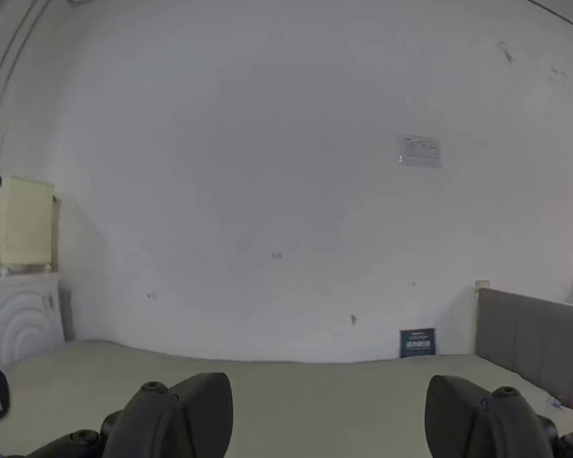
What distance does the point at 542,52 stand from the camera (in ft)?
3.875

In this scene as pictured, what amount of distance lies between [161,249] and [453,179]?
4.815 ft

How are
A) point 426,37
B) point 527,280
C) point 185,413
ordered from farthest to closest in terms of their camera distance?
point 426,37 > point 527,280 > point 185,413

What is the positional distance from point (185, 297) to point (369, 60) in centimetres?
153.3

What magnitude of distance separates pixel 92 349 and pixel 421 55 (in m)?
2.351

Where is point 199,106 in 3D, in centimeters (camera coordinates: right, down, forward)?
(-46.7, -63.8, 135.8)

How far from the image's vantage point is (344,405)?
735 millimetres

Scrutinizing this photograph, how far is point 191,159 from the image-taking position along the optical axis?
1333mm

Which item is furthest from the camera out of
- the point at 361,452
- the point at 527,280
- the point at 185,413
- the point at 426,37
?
the point at 426,37

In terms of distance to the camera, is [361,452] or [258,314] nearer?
[361,452]

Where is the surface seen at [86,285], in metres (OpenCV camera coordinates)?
(-1.157, 0.286, 1.342)

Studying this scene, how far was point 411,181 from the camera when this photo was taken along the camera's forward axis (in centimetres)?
122.7

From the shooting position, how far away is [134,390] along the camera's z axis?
790mm

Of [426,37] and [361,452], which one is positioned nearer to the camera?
[361,452]

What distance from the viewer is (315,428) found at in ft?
2.043

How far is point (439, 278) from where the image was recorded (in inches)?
45.78

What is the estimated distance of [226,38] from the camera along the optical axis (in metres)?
1.388

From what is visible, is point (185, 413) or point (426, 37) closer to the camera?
point (185, 413)

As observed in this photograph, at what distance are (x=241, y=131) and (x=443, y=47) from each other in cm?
127.3

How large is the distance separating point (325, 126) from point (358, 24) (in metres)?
0.742

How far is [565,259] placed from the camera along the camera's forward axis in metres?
1.075

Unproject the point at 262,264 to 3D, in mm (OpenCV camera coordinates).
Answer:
(-110, 157, 1247)

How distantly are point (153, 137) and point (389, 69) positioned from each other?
50.94 inches
